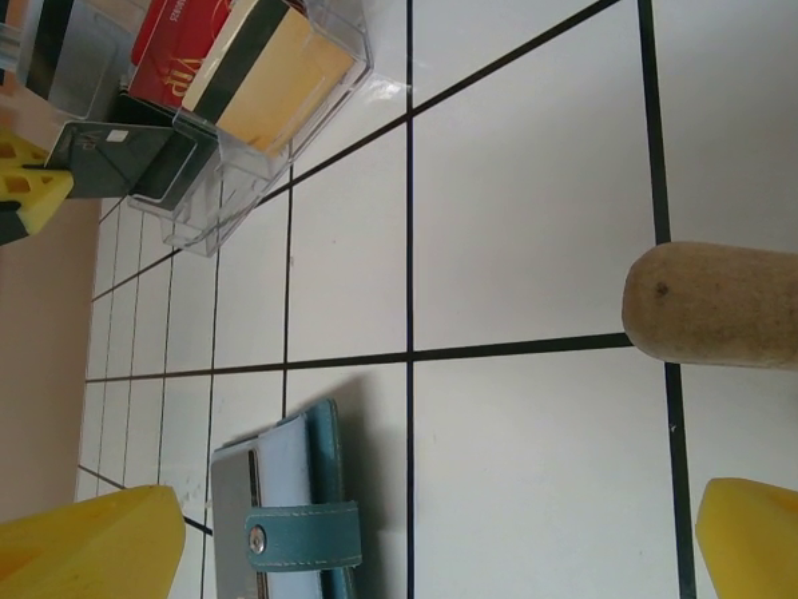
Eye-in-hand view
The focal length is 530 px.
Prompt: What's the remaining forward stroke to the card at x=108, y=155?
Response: 24.2 cm.

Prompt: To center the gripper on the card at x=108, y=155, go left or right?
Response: Left.

